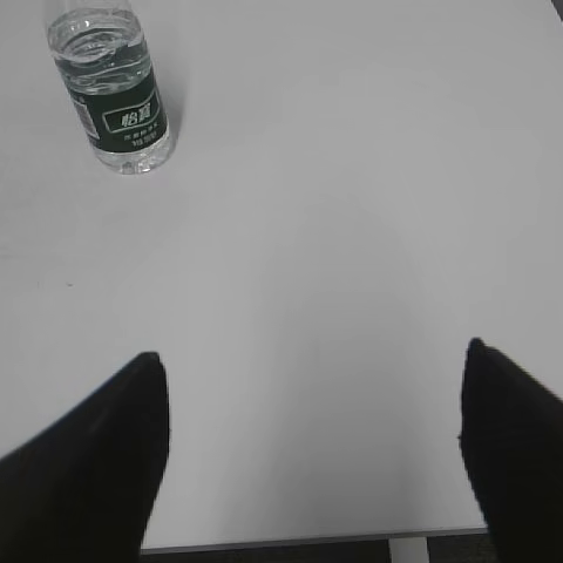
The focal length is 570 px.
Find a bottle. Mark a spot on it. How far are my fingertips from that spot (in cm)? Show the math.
Where the fingertips would meet: at (316, 380), depth ≈ 12.1 cm
Bottle: at (96, 38), depth ≈ 36.2 cm
Ahead = object depth − fingertip depth = 36.2 − 12.1 = 24.1 cm
Right of the fingertips ≈ -13.9 cm
Down from the fingertips ≈ -16.4 cm
Straight-line distance = √(ahead² + right² + down²) = √(24.1² + (-13.9)² + (-16.4)²) = 32.3 cm
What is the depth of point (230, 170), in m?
0.456
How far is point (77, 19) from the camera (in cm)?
35.8
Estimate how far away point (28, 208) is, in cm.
42.7
